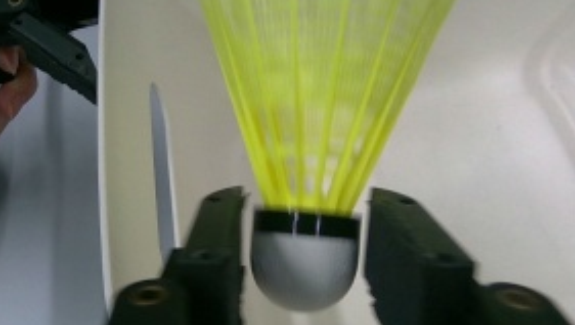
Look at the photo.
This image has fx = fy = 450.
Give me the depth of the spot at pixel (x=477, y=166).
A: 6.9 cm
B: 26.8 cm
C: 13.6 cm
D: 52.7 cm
B

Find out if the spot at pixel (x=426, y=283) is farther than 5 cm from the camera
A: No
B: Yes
B

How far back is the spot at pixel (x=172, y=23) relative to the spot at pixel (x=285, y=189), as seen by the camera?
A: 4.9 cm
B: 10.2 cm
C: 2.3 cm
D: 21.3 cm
B

